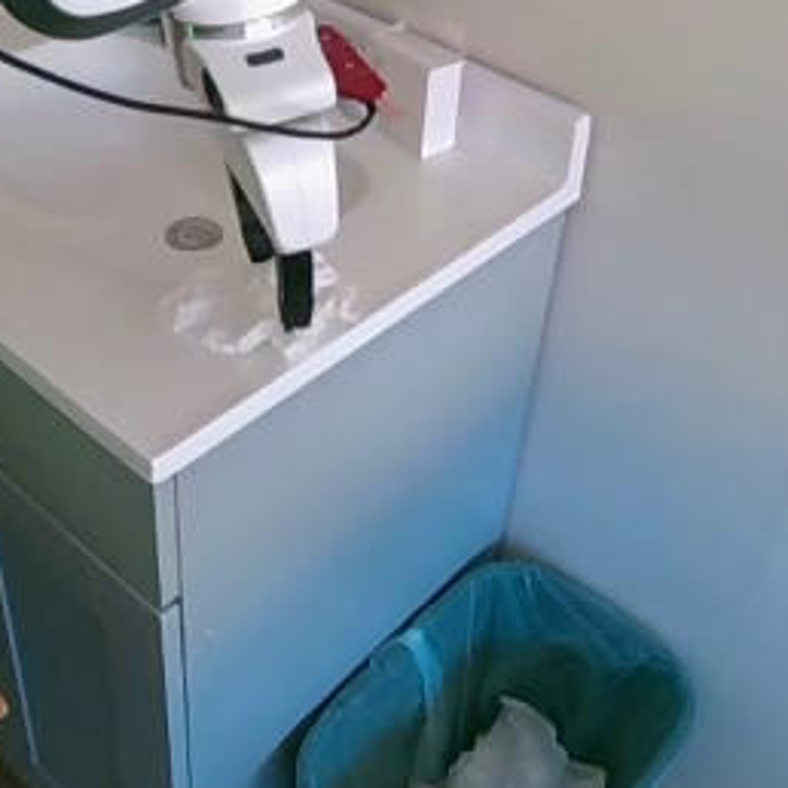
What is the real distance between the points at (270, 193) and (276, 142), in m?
0.029
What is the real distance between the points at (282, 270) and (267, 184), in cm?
9.7
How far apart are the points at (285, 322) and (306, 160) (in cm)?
15.1
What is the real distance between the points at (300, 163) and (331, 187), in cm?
2.4
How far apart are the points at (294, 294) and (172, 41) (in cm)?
17.9
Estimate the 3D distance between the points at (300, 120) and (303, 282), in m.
0.132
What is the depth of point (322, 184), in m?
0.675
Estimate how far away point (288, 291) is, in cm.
76.2
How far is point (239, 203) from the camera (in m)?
0.828
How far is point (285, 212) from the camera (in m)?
0.675
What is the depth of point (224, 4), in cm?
66.5
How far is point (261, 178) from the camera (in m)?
0.663
